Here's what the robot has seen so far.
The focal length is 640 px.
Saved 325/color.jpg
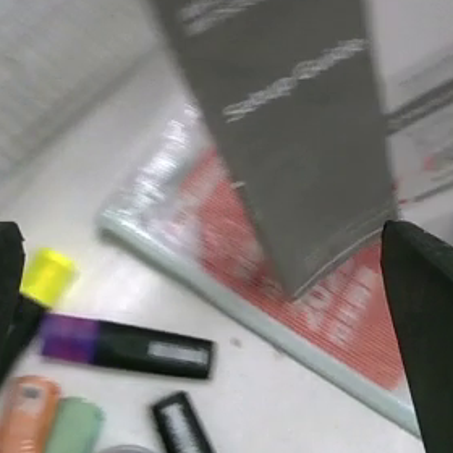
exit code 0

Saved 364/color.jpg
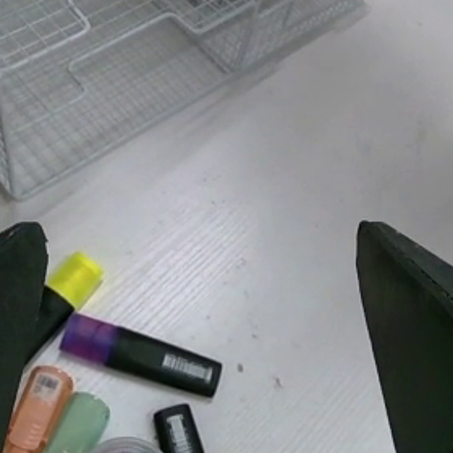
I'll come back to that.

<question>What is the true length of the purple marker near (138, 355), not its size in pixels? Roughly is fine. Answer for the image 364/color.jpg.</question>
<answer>about 10 cm</answer>
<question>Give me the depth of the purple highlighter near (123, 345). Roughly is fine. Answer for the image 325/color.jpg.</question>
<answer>about 38 cm</answer>
